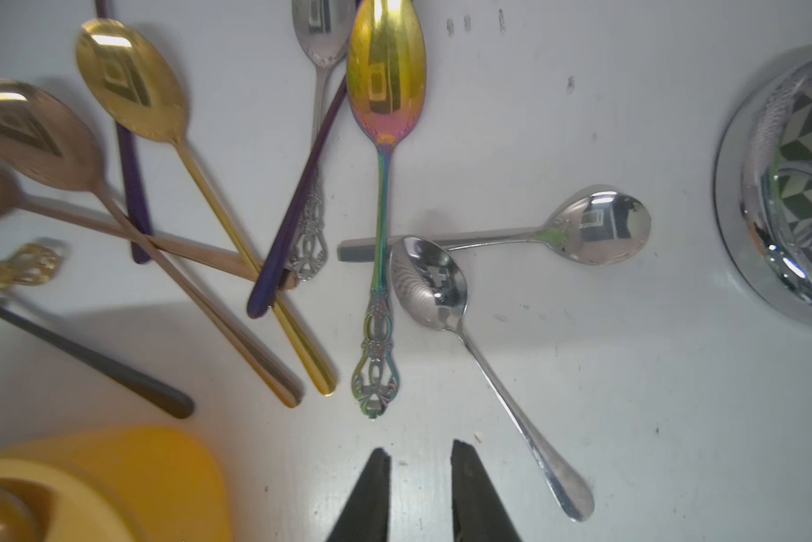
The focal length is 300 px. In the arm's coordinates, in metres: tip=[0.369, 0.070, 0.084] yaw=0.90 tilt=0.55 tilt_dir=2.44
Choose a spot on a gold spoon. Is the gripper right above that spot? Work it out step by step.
Gold spoon: pixel (127, 74)
Spot straight below the gripper: (403, 390)
Offset right in the picture ≈ -0.146 m
Offset up in the picture ≈ 0.153 m
Picture right, in the arm's axes = (cos(yaw), sin(yaw)) = (cos(0.90), sin(0.90)) = (0.622, 0.783)
Picture up, in the arm's axes = (-sin(yaw), cos(yaw)) = (-0.783, 0.622)
Move = offset right * picture right + offset up * picture up = -0.146 * (0.622, 0.783) + 0.153 * (-0.783, 0.622) = (-0.211, -0.019) m
Goal = tip + move = (0.369, 0.070) + (-0.211, -0.019) = (0.158, 0.051) m
Length of the move = sqrt((-0.211)^2 + (-0.019)^2) = 0.212 m
Lined up (within 0.02 m)? 0.212 >= 0.02, so no
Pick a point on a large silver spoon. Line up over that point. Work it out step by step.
Large silver spoon: pixel (323, 19)
Spot straight below the gripper: (403, 390)
Offset right in the picture ≈ -0.048 m
Offset up in the picture ≈ 0.194 m
Picture right, in the arm's axes = (cos(yaw), sin(yaw)) = (cos(0.90), sin(0.90)) = (0.622, 0.783)
Picture up, in the arm's axes = (-sin(yaw), cos(yaw)) = (-0.783, 0.622)
Move = offset right * picture right + offset up * picture up = -0.048 * (0.622, 0.783) + 0.194 * (-0.783, 0.622) = (-0.182, 0.083) m
Goal = tip + move = (0.369, 0.070) + (-0.182, 0.083) = (0.187, 0.153) m
Length of the move = sqrt((-0.182)^2 + 0.083^2) = 0.200 m
Already lined up (within 0.02 m)? 0.200 >= 0.02, so no
